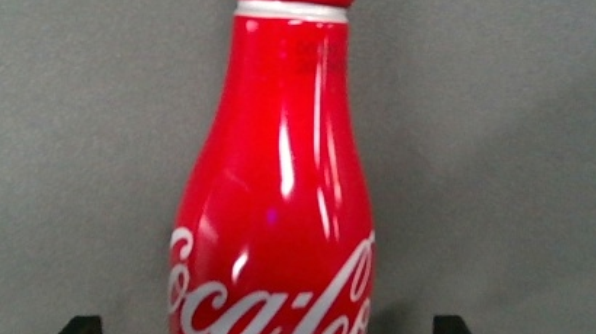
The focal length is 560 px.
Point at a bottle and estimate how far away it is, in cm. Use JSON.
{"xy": [272, 238], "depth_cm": 12.2}
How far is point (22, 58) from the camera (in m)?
0.16
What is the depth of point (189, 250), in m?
0.13
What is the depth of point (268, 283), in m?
0.12
